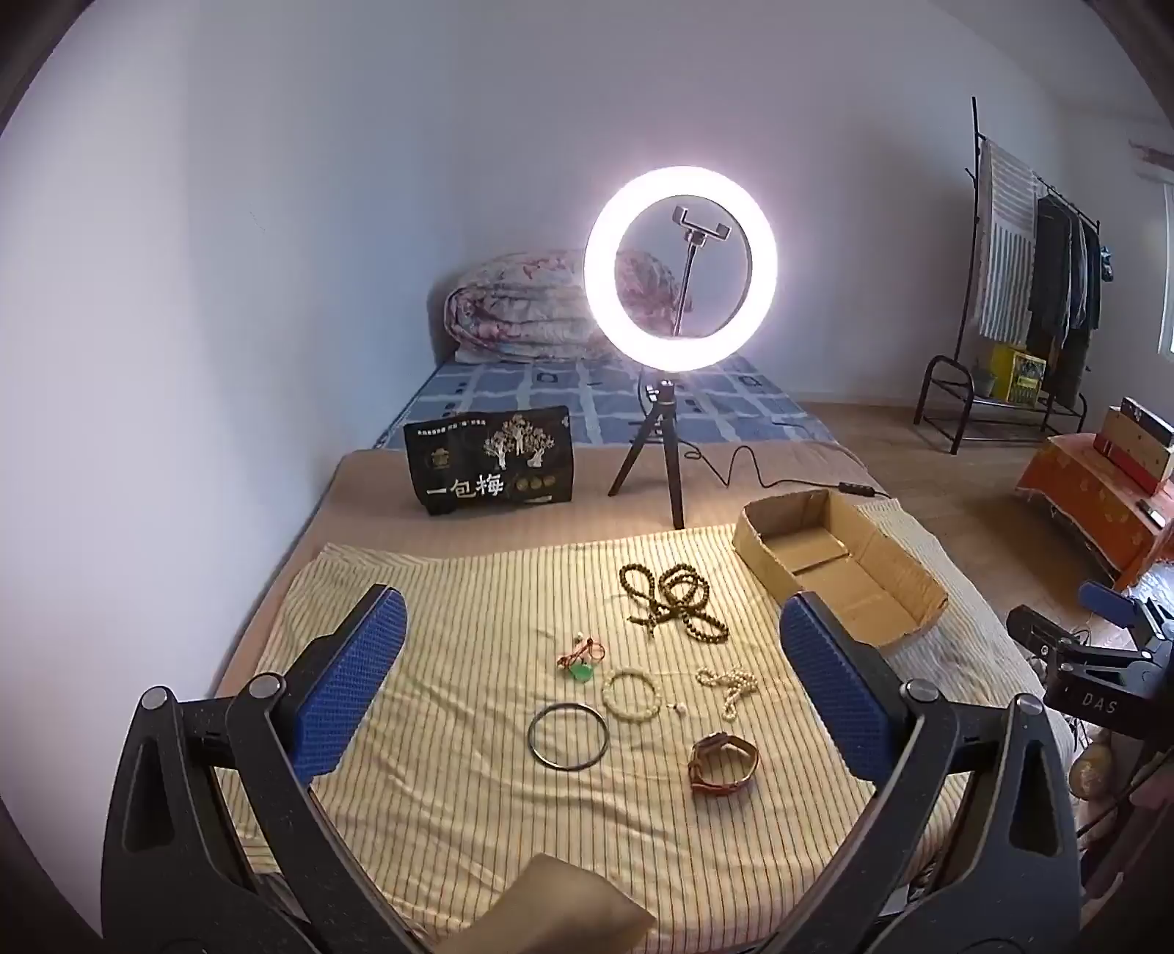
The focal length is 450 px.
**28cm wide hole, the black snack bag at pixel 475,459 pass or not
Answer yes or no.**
yes

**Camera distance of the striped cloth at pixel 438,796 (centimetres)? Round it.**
29

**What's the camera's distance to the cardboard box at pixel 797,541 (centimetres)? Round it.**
57

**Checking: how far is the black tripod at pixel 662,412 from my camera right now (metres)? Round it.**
0.60

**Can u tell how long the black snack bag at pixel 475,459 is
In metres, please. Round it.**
0.23

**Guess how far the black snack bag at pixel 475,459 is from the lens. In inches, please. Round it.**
24

